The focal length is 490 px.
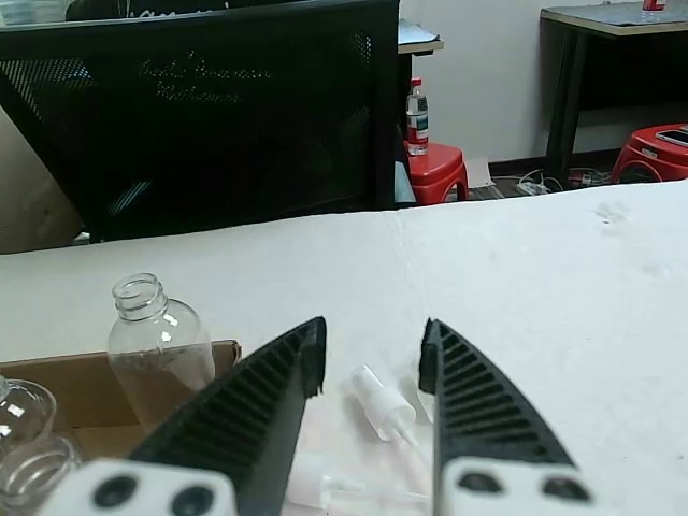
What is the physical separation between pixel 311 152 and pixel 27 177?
68.0 centimetres

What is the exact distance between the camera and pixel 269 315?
0.355 meters

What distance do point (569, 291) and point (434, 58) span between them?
1.374 m

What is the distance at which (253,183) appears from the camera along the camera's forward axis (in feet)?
1.955

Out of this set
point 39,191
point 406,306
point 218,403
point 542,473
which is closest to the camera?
point 542,473

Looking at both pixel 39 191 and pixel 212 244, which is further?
pixel 39 191

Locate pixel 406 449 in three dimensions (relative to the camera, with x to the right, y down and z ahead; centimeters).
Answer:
(3.5, 10.1, 25.0)

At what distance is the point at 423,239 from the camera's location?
0.420 meters

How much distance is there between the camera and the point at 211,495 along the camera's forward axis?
0.242 ft

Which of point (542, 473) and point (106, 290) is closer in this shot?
point (542, 473)

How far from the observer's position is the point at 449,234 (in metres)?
0.423

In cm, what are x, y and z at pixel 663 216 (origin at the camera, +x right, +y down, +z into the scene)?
(27.1, -3.0, 40.9)

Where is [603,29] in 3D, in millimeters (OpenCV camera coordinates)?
(665, -560, 1228)

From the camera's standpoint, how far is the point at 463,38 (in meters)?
1.522

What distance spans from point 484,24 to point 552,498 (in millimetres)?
1665

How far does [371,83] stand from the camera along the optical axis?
523mm

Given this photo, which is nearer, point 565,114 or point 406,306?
point 406,306

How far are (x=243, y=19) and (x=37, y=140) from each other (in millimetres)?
274

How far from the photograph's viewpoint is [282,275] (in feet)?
1.303

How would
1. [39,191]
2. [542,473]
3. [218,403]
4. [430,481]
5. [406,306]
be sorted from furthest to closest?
[39,191], [406,306], [430,481], [218,403], [542,473]

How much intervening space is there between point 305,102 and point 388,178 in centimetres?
13.5

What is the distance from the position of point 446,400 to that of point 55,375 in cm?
24.2

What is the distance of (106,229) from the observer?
623 millimetres
